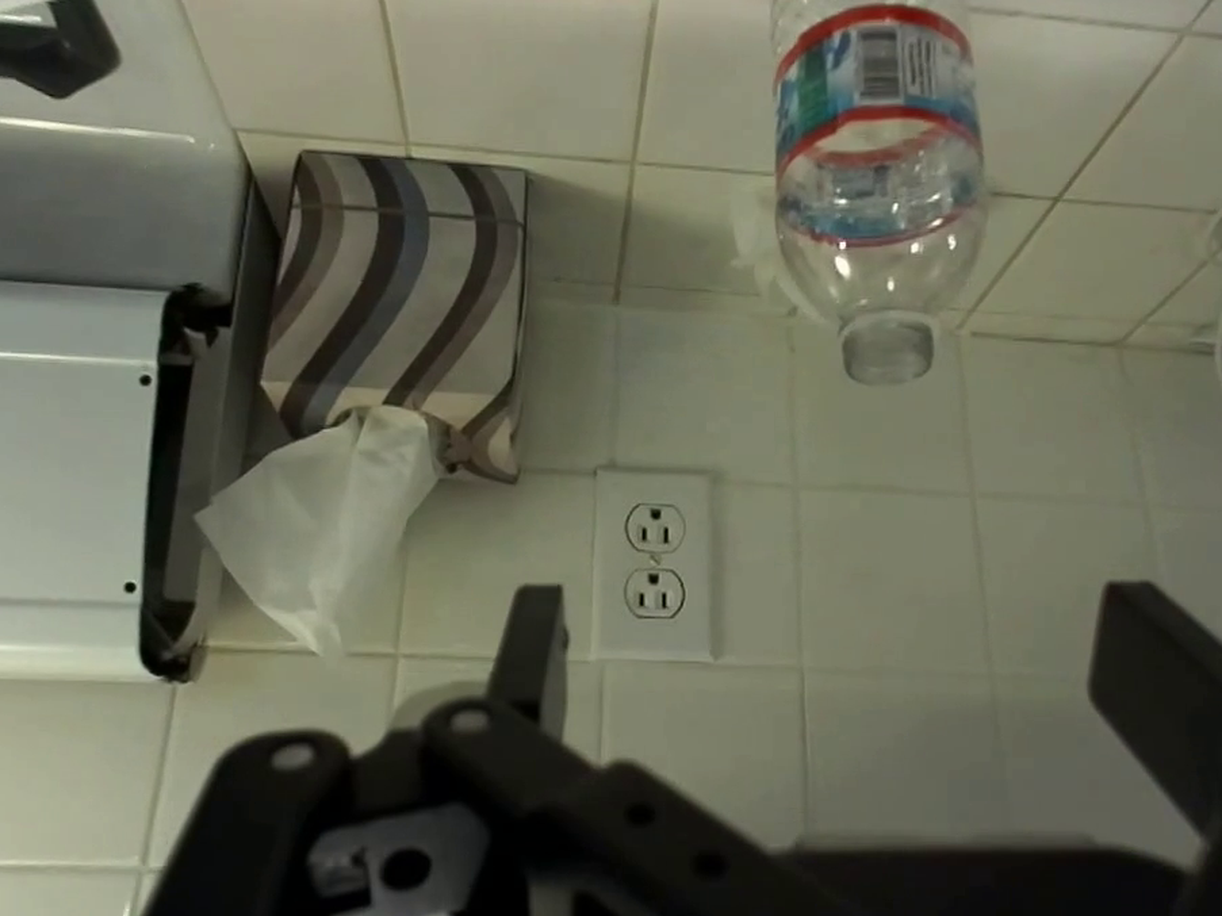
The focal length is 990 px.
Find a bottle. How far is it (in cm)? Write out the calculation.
Location: (881, 187)
Edges: (777, 192), (984, 190)
Size in pixels = sqrt((984 - 777)^2 + (192 - 190)^2) = 207 px
True size ≈ 6.0 cm
Distance from the camera = focal length * true size / size in pixels = 990 * 6.0 / 207 = 28.7 cm
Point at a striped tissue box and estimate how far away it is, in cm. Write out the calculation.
Location: (401, 282)
Edges: (275, 304), (519, 326)
Size in pixels = sqrt((519 - 275)^2 + (326 - 304)^2) = 245 px
True size ≈ 11.5 cm
Distance from the camera = focal length * true size / size in pixels = 990 * 11.5 / 245 = 46.5 cm
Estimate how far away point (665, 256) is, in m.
0.57
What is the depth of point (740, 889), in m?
0.08
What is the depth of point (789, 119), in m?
0.30
